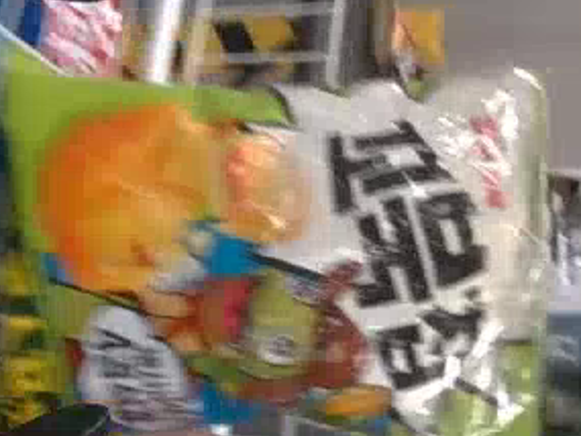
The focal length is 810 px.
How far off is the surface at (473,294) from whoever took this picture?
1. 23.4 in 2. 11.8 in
2
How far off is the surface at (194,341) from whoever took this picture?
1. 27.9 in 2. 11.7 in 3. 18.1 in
2
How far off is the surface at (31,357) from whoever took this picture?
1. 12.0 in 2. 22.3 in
1
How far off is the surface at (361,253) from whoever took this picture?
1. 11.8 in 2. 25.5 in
1
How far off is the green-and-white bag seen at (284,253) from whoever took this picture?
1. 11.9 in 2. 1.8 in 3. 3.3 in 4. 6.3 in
1
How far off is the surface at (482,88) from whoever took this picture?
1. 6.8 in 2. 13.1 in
2
